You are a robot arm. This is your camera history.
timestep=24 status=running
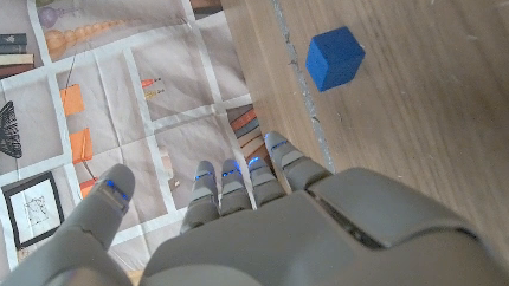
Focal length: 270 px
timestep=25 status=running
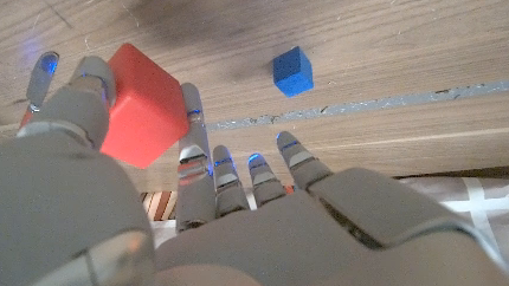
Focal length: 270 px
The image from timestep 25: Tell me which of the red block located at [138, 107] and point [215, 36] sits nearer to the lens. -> the red block located at [138, 107]
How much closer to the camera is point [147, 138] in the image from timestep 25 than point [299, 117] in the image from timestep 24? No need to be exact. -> 0.18 m
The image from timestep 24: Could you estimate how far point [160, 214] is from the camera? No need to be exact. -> 0.46 m
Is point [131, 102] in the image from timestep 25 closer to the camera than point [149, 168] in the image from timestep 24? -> yes
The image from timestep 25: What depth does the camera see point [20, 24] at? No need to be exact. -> 0.20 m
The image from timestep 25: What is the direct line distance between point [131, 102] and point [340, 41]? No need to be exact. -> 0.17 m
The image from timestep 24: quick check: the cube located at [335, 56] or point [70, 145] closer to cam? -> the cube located at [335, 56]
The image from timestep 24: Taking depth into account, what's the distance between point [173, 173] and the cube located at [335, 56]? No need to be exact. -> 0.37 m
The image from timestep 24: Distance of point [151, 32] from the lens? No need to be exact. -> 0.52 m
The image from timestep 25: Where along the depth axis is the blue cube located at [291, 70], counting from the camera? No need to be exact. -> 0.22 m
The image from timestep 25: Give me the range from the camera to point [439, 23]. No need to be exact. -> 0.21 m
